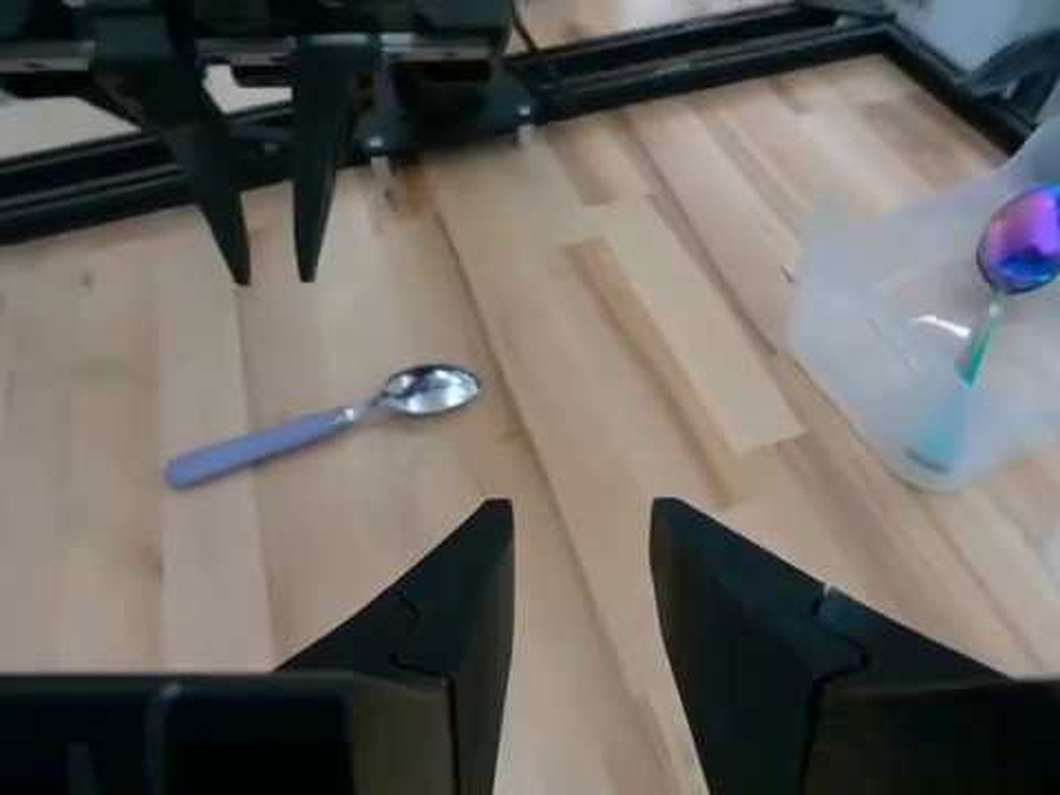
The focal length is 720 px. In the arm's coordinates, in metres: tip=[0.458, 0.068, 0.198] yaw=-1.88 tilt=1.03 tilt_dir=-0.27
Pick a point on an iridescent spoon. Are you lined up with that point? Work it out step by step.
Iridescent spoon: pixel (1032, 228)
Going straight down, the gripper lands at: (584, 791)
Error right in the picture ≈ 0.252 m
Error up in the picture ≈ 0.259 m
Picture right, in the arm's axes = (cos(yaw), sin(yaw)) = (cos(-1.88), sin(-1.88)) = (-0.304, -0.953)
Picture up, in the arm's axes = (-sin(yaw), cos(yaw)) = (0.953, -0.304)
Move = error right * picture right + error up * picture up = 0.252 * (-0.304, -0.953) + 0.259 * (0.953, -0.304) = (0.170, -0.319) m
Goal = tip + move = (0.458, 0.068) + (0.170, -0.319) = (0.628, -0.251) m
Length of the move = sqrt(0.170^2 + (-0.319)^2) = 0.361 m
Lined up (within 0.02 m)? 0.361 >= 0.02, so no
